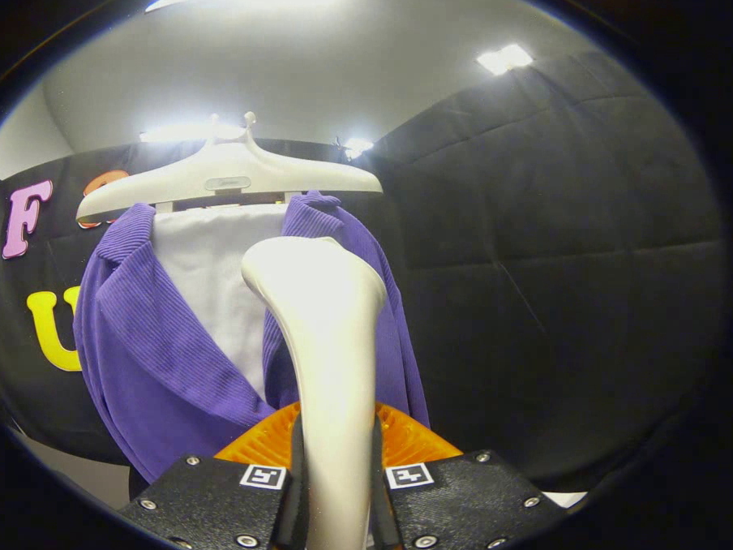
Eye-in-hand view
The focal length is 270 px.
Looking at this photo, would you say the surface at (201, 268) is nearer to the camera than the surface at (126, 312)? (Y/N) N
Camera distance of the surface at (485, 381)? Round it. 60cm
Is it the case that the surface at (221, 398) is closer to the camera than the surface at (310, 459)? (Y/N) N
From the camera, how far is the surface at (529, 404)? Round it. 49cm
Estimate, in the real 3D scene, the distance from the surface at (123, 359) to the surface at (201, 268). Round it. 12cm
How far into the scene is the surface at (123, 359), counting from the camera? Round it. 13cm
